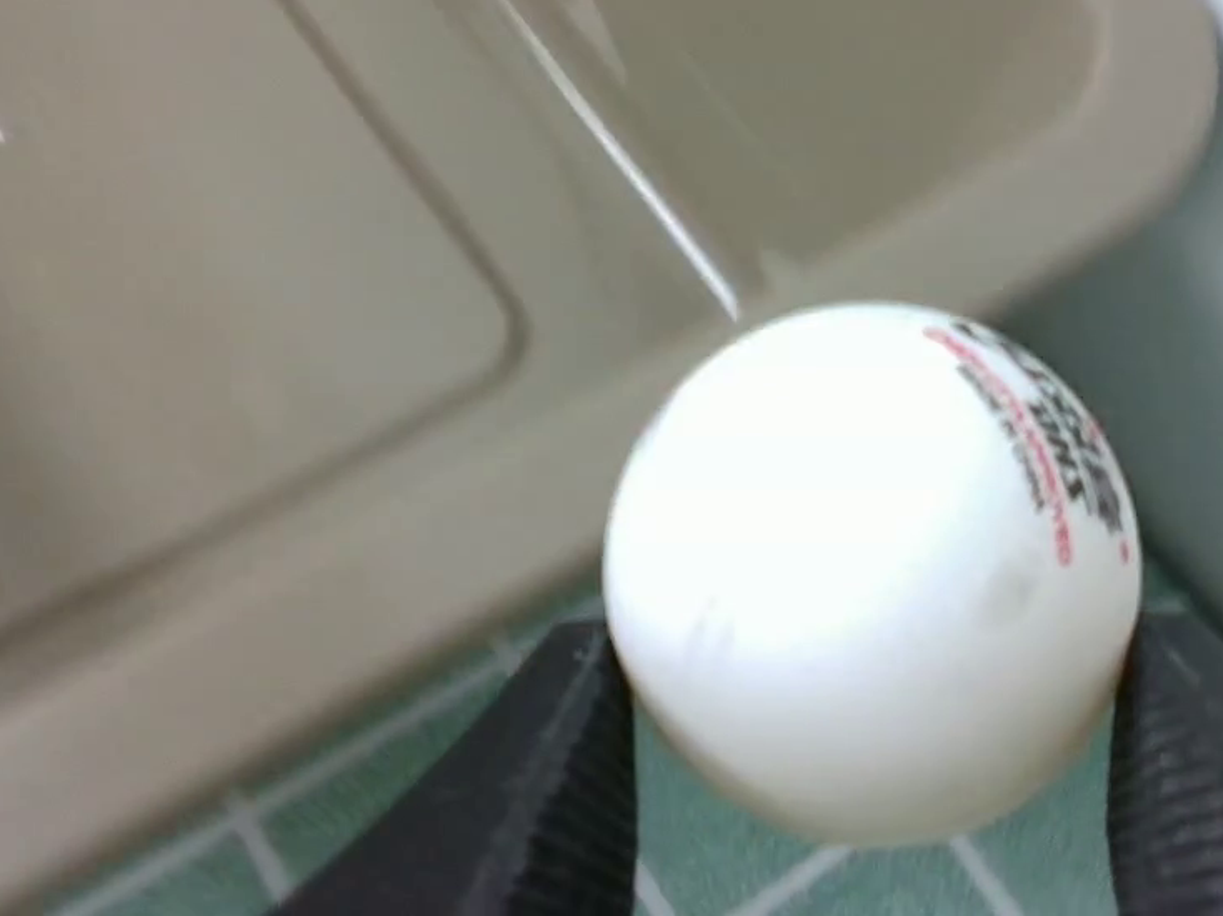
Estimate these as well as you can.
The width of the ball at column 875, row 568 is 3.9 cm.
